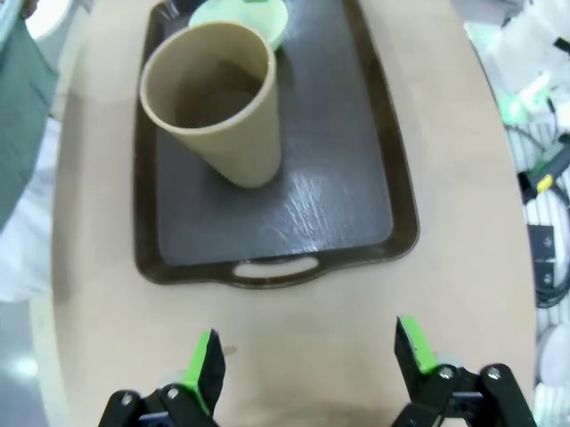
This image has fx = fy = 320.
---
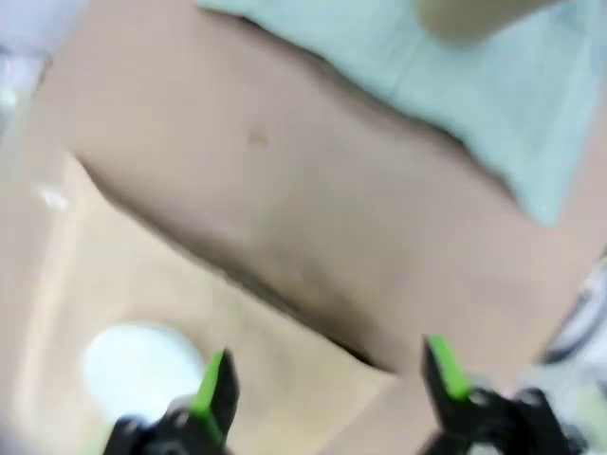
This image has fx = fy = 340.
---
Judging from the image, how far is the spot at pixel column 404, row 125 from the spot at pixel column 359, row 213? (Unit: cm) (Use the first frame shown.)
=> 11.7
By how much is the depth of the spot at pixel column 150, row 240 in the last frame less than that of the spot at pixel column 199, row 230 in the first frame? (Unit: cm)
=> 5.7
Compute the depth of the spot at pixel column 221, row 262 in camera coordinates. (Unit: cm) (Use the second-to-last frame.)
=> 32.2
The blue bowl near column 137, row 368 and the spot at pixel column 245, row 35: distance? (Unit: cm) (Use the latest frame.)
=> 31.0
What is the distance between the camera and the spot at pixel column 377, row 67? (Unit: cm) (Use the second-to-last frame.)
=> 32.8
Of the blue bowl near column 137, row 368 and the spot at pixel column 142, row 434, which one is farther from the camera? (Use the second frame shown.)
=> blue bowl near column 137, row 368
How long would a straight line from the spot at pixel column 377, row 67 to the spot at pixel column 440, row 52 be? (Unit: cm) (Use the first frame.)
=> 11.0
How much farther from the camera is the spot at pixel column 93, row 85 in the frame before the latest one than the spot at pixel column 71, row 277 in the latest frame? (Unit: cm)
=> 8.6
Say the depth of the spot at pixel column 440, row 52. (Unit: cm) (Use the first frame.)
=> 34.7
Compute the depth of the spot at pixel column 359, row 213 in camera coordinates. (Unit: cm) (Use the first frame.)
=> 32.0
